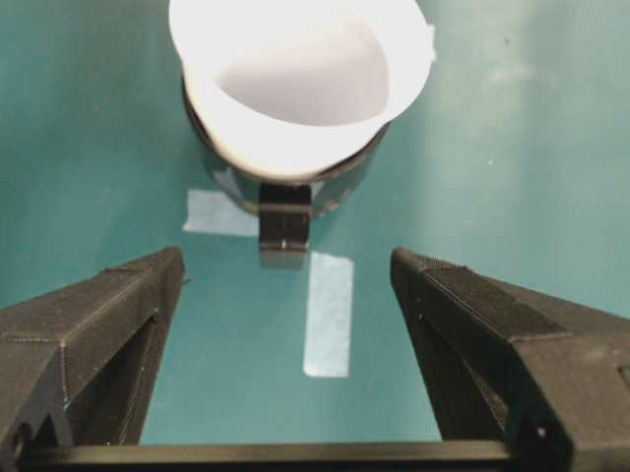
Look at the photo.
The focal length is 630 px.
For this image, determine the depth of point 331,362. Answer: Estimated at 9.9 in.
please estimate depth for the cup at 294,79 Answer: Roughly 8.8 in.
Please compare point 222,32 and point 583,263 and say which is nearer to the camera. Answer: It's point 222,32.
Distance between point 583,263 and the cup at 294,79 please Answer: They're about 5.8 in apart.
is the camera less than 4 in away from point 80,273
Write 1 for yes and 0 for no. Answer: 0
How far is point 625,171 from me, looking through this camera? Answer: Estimated at 10.9 in.
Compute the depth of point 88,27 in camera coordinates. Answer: Looks like 11.1 in.
